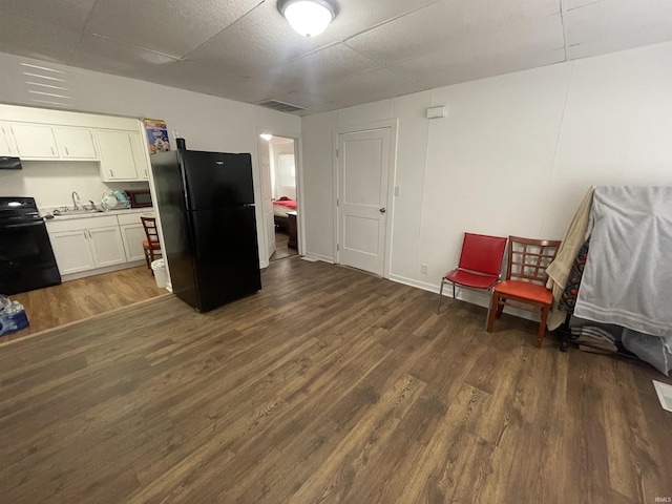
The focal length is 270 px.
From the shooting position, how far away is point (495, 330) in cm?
263

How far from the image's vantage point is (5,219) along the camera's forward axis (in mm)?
3252

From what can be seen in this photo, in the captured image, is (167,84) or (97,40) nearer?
(97,40)

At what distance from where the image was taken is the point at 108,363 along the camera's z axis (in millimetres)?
2148

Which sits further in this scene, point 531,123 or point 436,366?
point 531,123

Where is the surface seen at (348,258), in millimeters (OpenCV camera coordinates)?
(194, 110, 4375)

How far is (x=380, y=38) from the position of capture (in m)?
1.92

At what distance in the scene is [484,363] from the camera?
2158mm

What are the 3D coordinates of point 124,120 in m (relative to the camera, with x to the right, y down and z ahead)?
(-3.27, -2.03, 4.20)

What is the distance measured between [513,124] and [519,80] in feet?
1.23

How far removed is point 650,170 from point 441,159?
164 centimetres

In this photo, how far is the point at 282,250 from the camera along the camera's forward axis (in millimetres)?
5438

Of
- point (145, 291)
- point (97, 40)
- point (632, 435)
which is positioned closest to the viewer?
point (632, 435)

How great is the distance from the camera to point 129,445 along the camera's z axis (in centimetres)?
150

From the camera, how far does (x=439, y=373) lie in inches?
81.0

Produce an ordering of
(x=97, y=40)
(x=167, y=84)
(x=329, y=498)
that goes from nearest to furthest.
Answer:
(x=329, y=498)
(x=97, y=40)
(x=167, y=84)

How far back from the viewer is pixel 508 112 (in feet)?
8.57

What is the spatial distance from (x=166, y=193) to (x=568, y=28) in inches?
142

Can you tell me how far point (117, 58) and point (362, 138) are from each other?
2625 mm

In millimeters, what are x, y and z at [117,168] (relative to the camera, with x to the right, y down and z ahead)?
(-3416, -1303, 4250)

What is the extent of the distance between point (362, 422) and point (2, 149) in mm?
5269

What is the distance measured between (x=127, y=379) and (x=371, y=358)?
182 cm

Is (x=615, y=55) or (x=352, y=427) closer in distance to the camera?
(x=352, y=427)
